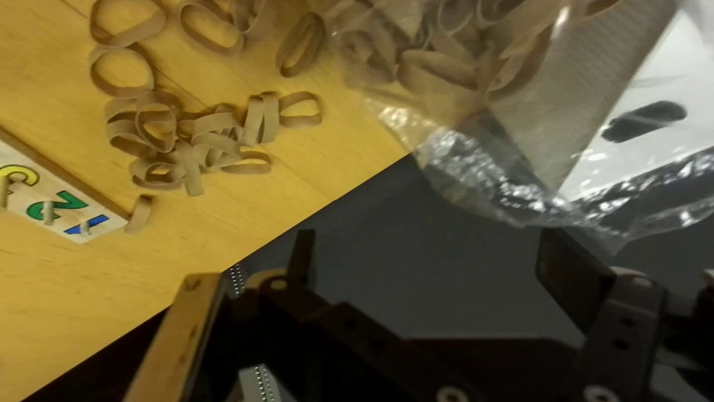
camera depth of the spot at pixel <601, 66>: 24.3 cm
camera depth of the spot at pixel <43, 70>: 26.8 cm
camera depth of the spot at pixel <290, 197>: 48.4 cm
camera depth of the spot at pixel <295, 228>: 54.7 cm
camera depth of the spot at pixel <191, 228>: 46.3 cm
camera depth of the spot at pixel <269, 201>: 47.4 cm
